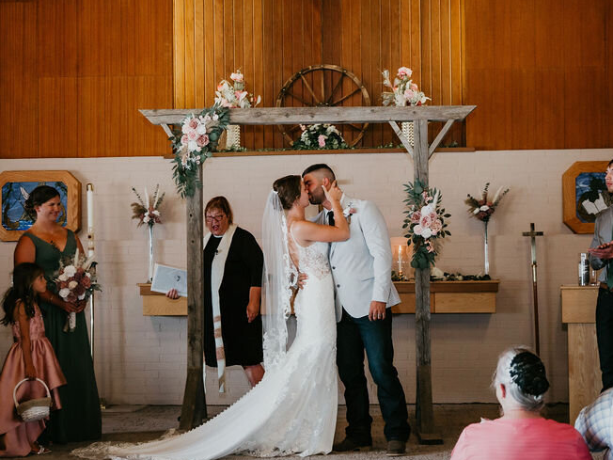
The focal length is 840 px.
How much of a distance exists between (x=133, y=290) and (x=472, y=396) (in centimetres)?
322

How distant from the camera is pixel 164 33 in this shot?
7.80 metres

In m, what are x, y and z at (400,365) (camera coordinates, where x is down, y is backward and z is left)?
(1.23, -7.55, -0.86)

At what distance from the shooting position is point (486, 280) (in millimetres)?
7084

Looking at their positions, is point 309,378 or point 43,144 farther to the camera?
point 43,144

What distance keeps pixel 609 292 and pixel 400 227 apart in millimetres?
2703

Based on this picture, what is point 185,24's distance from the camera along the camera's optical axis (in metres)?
7.85

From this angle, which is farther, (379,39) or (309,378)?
(379,39)

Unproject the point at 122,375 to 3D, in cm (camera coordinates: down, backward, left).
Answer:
(134, -768, 169)

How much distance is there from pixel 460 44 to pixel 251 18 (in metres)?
1.96

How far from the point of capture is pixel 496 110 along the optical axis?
7.58m

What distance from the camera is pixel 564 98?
753cm

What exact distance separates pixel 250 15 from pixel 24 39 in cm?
212

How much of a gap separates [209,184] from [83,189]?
117cm

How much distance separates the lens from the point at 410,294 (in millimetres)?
7096

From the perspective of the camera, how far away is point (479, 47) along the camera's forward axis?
763 centimetres

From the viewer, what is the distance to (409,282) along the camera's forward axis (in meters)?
7.02

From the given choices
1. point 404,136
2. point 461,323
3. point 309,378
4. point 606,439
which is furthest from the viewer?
point 461,323

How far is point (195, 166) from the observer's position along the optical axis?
5411 mm

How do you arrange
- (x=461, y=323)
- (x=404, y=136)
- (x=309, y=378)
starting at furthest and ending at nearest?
(x=461, y=323) > (x=404, y=136) > (x=309, y=378)

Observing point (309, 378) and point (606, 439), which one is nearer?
point (606, 439)

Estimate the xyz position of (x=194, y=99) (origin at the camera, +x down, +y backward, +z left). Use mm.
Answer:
(-1220, -7823, 1049)

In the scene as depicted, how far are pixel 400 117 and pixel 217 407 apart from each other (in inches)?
132
